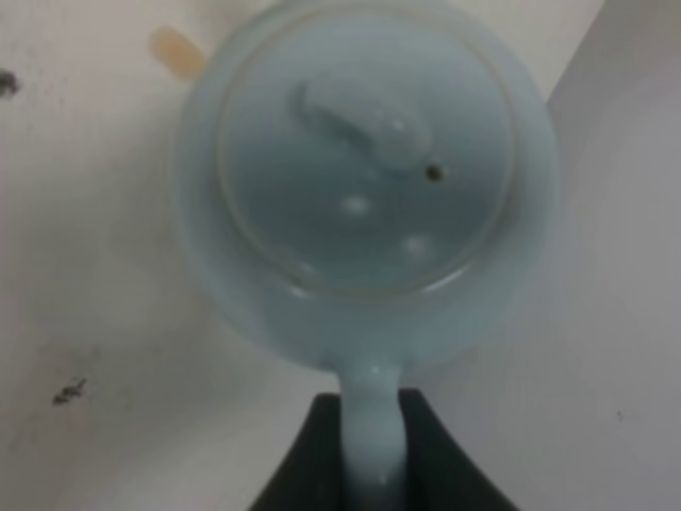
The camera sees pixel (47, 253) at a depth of 20.3 cm.
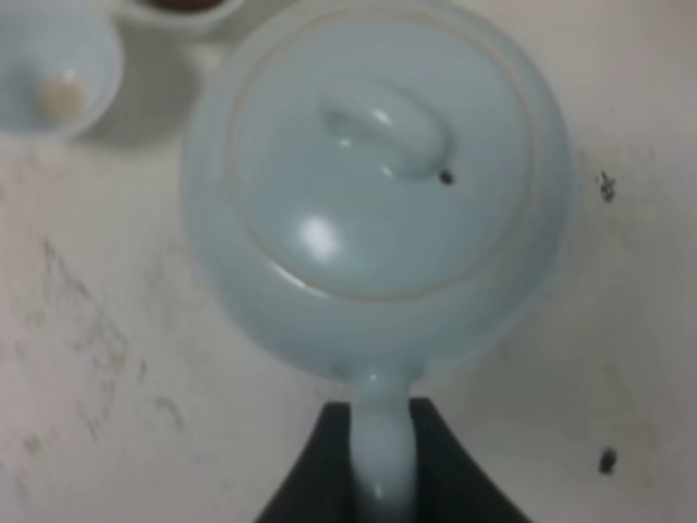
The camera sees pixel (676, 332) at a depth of 28.0 cm.
